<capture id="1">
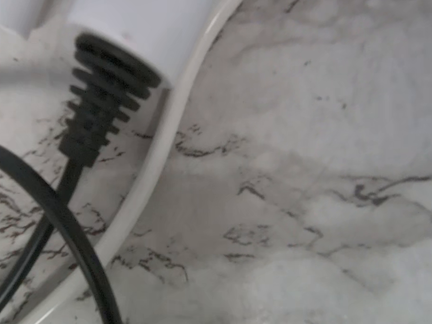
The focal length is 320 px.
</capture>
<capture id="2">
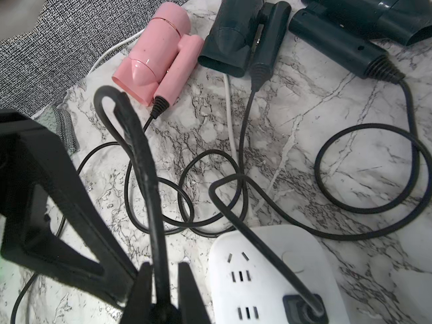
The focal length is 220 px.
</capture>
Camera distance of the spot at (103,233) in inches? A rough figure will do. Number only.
4

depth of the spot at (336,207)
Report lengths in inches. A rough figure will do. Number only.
10

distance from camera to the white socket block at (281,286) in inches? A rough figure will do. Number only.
8

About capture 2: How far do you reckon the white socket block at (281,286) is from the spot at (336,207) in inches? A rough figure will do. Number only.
4

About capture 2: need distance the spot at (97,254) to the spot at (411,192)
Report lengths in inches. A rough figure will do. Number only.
11

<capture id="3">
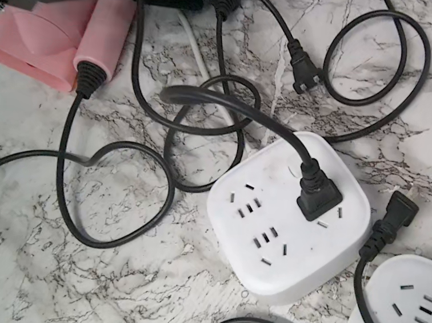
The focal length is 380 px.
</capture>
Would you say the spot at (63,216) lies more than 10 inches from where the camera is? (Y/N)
Y.

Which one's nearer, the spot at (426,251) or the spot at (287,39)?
spot at (426,251)

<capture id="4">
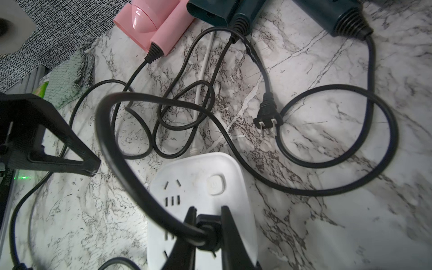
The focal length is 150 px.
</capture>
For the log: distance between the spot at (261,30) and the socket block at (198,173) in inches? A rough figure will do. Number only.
8

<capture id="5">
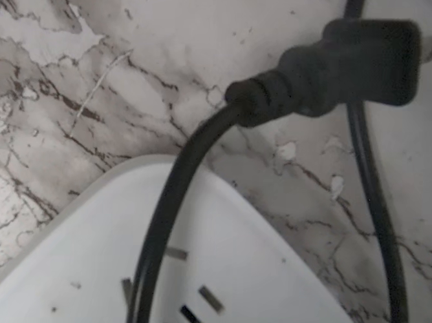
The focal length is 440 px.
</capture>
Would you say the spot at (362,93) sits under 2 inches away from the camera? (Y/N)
N.

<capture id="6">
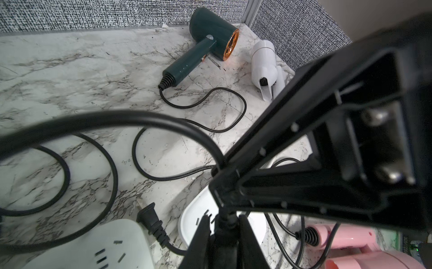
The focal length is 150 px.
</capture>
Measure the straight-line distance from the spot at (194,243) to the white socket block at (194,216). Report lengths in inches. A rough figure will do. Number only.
5

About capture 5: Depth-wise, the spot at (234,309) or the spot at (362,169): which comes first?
spot at (234,309)

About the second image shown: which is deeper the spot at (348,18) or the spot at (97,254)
spot at (348,18)

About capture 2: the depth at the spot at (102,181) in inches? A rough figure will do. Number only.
12

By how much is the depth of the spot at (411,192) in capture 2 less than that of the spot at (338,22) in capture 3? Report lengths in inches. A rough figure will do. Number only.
5

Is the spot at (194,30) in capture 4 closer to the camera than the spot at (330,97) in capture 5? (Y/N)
N.

